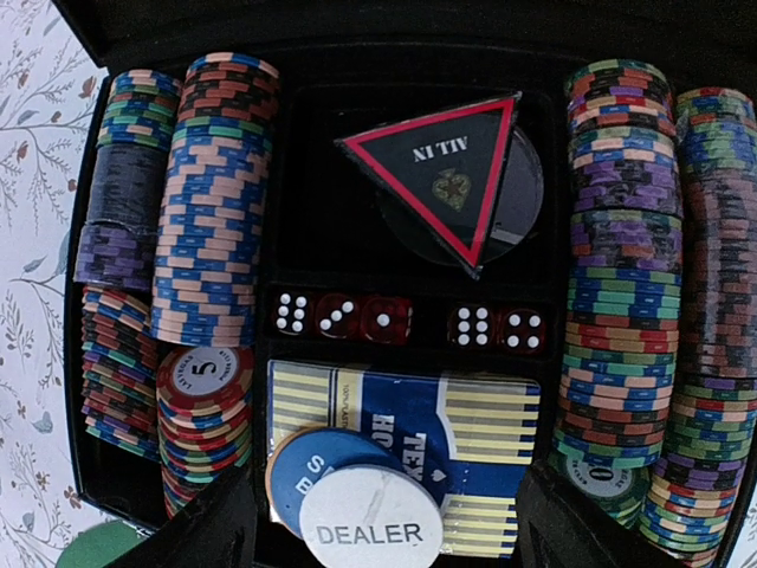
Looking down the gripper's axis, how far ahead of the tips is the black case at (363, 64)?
8.7 cm
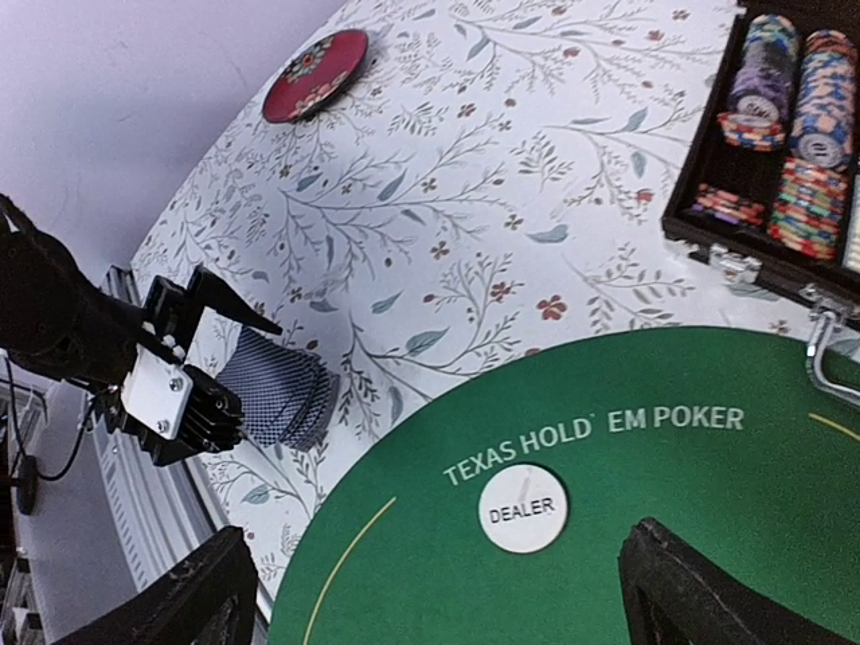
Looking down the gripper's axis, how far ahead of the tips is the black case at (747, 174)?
16.3 cm
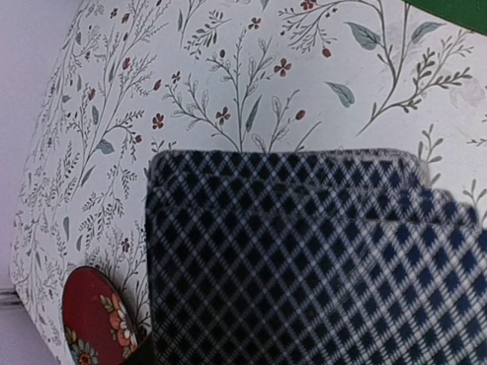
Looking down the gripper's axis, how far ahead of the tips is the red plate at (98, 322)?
11.7 cm
